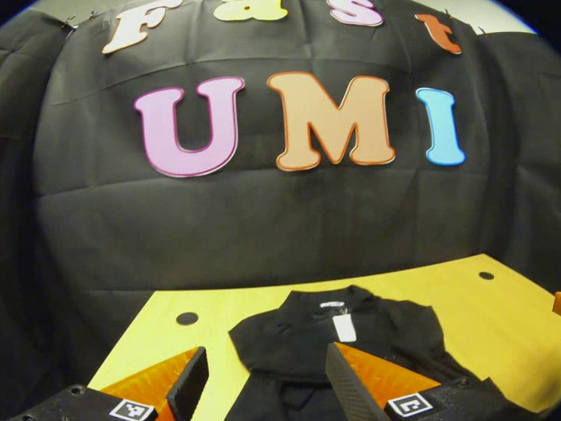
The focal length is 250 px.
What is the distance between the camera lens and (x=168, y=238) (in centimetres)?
62.2

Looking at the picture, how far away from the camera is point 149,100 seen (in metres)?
0.57

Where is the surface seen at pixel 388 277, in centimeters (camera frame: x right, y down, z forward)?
(29.9, 19.8, 60.6)

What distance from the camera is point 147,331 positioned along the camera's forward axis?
39.5 cm

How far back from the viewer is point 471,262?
62.2 cm

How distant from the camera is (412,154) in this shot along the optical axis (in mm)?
638

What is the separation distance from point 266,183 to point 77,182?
0.59 metres

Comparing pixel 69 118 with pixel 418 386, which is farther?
pixel 69 118

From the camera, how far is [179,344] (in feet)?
1.20

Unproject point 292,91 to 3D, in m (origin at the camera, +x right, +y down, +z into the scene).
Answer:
(0.037, -0.356, 0.581)

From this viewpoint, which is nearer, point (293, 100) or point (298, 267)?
point (293, 100)

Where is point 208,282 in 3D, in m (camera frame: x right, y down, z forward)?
(-0.203, 0.230, 0.649)

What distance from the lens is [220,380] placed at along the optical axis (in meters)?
0.28

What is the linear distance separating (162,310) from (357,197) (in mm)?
600

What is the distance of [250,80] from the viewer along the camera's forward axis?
58.0 cm

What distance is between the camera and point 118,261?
0.60 m

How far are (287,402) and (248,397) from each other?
2.17 inches

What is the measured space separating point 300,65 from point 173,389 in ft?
2.47

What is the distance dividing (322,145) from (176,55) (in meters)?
0.54

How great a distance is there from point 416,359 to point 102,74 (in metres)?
1.15
